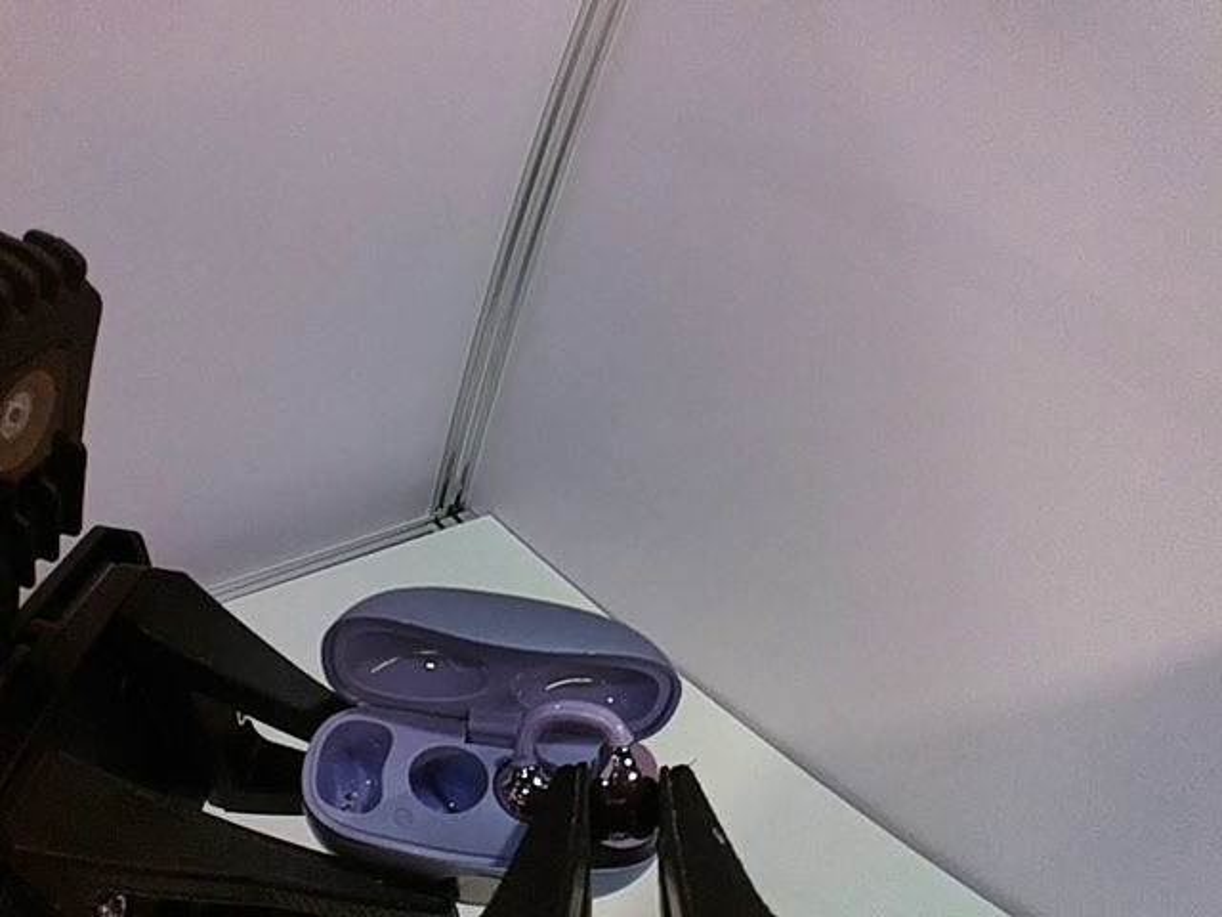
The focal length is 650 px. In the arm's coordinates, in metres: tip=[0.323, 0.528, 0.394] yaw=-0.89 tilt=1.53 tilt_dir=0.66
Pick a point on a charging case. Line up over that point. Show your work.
Charging case: at (443, 669)
Spot straight below the gripper: (620, 795)
Error right in the picture ≈ -0.031 m
Error up in the picture ≈ 0.019 m
Picture right, in the arm's axes = (cos(yaw), sin(yaw)) = (cos(-0.89), sin(-0.89)) = (0.629, -0.777)
Picture up, in the arm's axes = (-sin(yaw), cos(yaw)) = (0.777, 0.629)
Move = error right * picture right + error up * picture up = -0.031 * (0.629, -0.777) + 0.019 * (0.777, 0.629) = (-0.005, 0.036) m
New position = tip + move = (0.323, 0.528) + (-0.005, 0.036) = (0.318, 0.564) m
Length of the move = sqrt((-0.005)^2 + 0.036^2) = 0.036 m
Lined up before moving (within 0.02 m)? 0.036 >= 0.02, so no
